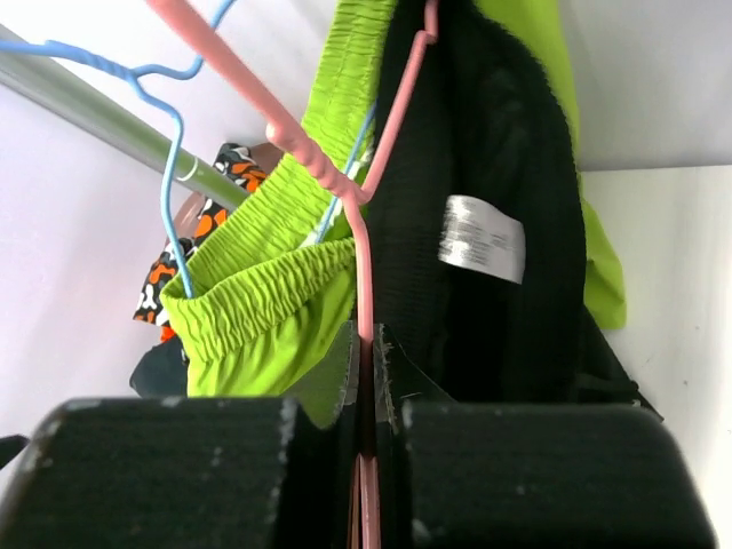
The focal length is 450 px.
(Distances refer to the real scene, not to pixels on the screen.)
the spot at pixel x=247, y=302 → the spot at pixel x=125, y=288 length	69 cm
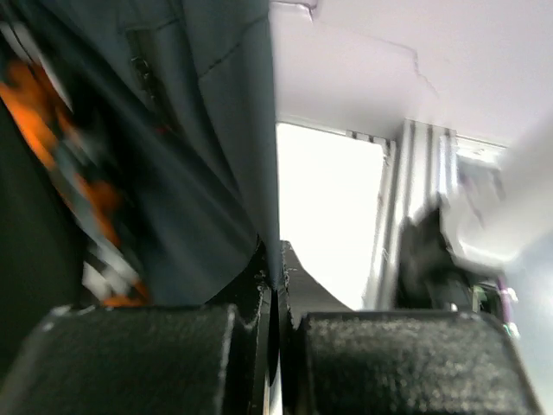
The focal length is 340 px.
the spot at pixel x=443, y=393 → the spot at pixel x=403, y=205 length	50 cm
